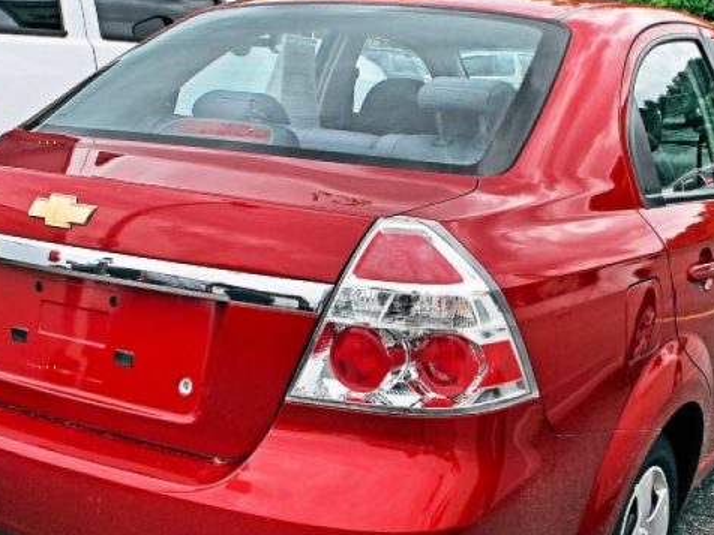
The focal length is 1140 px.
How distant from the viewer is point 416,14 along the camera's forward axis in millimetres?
3108

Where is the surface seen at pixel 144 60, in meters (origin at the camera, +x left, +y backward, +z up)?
(0.61, -3.26, 0.59)

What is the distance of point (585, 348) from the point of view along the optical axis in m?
2.33

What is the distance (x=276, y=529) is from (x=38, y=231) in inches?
30.8

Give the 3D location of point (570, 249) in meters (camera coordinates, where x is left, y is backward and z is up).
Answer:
(-0.44, -2.36, 0.04)

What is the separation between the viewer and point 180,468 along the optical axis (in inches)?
84.7

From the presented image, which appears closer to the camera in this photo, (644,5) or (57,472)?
(57,472)

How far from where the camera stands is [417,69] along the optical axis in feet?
10.6

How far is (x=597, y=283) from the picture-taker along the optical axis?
2409 millimetres

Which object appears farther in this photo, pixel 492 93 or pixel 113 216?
pixel 492 93

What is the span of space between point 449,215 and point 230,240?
0.42 m

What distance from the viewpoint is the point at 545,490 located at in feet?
7.25

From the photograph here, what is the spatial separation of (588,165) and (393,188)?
57 centimetres

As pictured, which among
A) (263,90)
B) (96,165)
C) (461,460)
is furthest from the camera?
(263,90)

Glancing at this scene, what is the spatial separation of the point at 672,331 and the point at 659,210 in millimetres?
303

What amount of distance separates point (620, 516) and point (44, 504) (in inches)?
49.2

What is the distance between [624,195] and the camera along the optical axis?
8.83 feet

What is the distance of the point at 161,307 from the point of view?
2.17m

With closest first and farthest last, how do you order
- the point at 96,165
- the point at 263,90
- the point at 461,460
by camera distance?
1. the point at 461,460
2. the point at 96,165
3. the point at 263,90

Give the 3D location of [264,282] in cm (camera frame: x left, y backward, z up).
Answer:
(17, -207, -3)

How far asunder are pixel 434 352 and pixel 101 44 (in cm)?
389

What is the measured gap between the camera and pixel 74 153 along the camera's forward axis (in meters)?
2.58

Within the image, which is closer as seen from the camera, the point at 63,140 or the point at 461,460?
the point at 461,460
